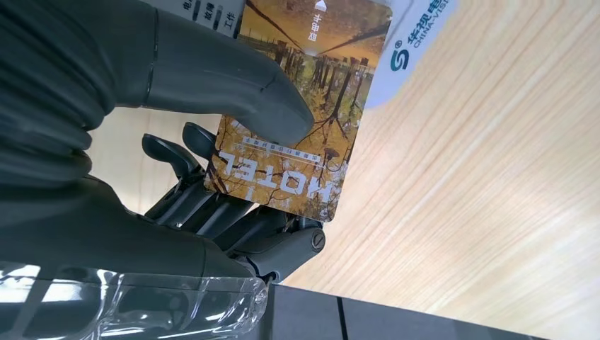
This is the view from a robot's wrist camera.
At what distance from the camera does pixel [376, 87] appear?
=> In this image, the depth of pixel [376, 87] is roughly 21.4 cm.
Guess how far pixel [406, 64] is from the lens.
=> The depth of pixel [406, 64] is 20.6 cm.
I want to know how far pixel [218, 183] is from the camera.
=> The range from the camera to pixel [218, 183] is 13.8 cm.
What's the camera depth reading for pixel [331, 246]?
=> The distance from the camera to pixel [331, 246] comes out to 33.1 cm.
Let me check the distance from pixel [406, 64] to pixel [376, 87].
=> Pixel [406, 64] and pixel [376, 87] are 2.4 cm apart.
